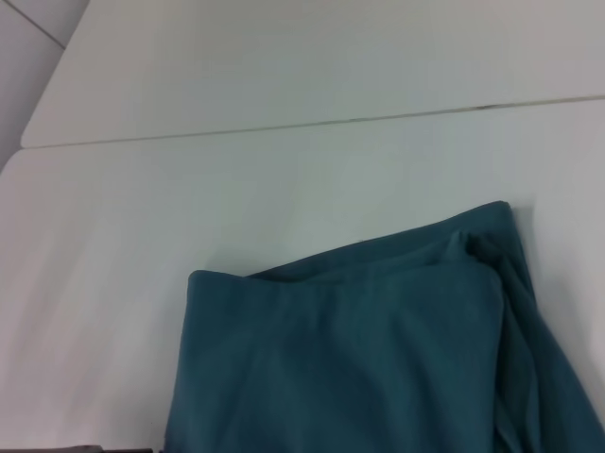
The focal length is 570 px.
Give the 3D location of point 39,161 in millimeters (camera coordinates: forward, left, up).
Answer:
(805, 375, 95)

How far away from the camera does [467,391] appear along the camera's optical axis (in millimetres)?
331

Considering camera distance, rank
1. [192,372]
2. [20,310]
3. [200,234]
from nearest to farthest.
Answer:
1. [192,372]
2. [200,234]
3. [20,310]

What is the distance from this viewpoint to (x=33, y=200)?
0.760 m

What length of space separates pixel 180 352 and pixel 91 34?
2.152 feet

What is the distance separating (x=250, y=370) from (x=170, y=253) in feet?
0.590

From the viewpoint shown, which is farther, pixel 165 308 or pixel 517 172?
pixel 165 308

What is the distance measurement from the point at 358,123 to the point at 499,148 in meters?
0.132

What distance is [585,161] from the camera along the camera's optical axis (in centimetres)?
36.7

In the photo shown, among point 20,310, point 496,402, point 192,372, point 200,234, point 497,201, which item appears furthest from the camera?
point 20,310

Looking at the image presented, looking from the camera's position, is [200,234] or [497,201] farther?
[200,234]

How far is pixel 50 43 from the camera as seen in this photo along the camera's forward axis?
0.949 m

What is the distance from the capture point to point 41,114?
2.880 feet

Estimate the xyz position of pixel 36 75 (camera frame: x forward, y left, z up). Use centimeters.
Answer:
(93.9, 44.1, 25.2)

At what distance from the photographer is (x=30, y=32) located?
0.921 m

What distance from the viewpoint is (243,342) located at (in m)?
0.439

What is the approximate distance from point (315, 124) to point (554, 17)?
0.690ft

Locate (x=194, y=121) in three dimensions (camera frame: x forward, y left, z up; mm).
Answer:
(638, 127, 121)

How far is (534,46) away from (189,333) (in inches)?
13.66

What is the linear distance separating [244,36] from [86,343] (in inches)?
14.79

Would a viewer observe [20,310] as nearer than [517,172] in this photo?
No

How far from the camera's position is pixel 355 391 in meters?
0.369

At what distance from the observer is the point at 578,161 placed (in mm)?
370
